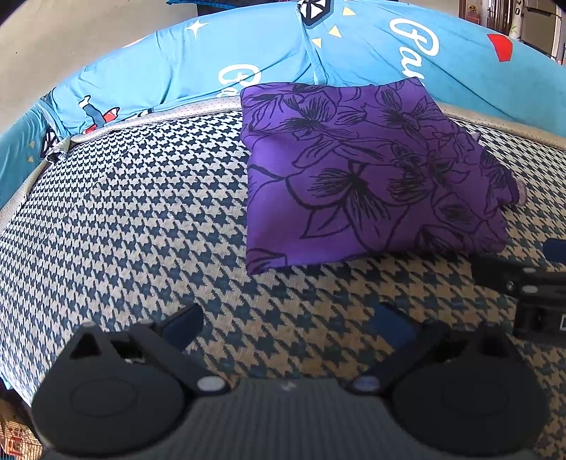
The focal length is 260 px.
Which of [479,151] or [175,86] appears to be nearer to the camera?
[479,151]

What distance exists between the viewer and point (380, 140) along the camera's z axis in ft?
0.750

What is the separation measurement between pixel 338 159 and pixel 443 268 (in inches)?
5.15

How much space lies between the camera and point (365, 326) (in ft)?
0.594

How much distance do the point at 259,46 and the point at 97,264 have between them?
0.398m

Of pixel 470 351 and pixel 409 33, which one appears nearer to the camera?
pixel 470 351

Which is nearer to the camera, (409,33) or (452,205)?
(452,205)

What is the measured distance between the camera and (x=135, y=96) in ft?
1.364

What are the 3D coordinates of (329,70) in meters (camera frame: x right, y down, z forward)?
(0.065, -0.275, 0.349)

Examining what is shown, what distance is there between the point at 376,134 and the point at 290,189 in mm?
118

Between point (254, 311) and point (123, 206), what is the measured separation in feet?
0.769

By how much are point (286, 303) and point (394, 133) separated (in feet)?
0.650

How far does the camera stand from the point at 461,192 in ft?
0.642

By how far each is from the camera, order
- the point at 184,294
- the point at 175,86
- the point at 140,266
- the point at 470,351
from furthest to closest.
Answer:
1. the point at 175,86
2. the point at 140,266
3. the point at 184,294
4. the point at 470,351

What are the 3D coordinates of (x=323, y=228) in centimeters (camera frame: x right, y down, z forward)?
(2.4, -1.1, 18.8)

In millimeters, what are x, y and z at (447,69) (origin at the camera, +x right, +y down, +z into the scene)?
(257, -283, 298)

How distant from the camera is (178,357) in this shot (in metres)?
0.068

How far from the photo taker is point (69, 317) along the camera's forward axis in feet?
0.667

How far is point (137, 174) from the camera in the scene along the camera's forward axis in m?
0.326

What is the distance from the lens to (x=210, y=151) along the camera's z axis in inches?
12.74

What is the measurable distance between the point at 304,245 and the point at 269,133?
0.428ft

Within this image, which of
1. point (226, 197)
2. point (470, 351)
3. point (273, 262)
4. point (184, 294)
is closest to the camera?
point (470, 351)

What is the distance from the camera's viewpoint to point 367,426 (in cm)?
4.4
